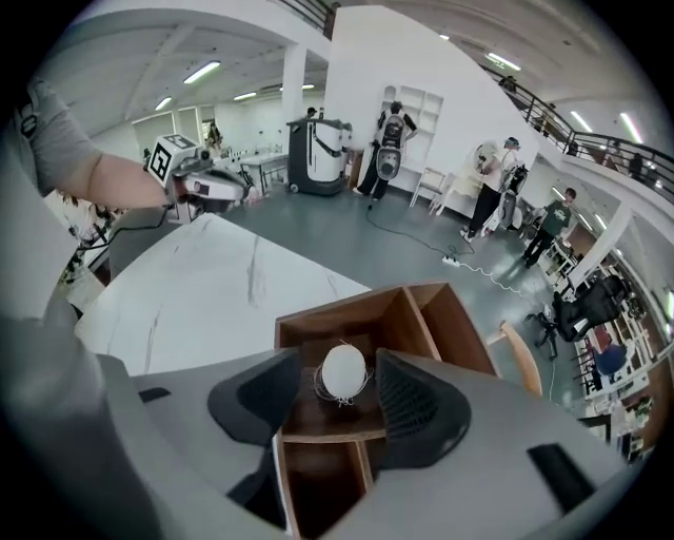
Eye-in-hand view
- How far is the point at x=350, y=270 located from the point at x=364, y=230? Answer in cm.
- Roughly 65.9 cm in a straight line.
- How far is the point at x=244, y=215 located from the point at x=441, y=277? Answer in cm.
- Roughly 235.8 cm in a straight line.
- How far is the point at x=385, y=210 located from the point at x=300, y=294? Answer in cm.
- Roughly 231.1 cm in a straight line.
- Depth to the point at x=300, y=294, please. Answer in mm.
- Close to 247 mm.
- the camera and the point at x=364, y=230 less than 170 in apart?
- yes
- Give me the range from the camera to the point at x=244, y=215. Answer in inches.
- Looks like 69.5 in.
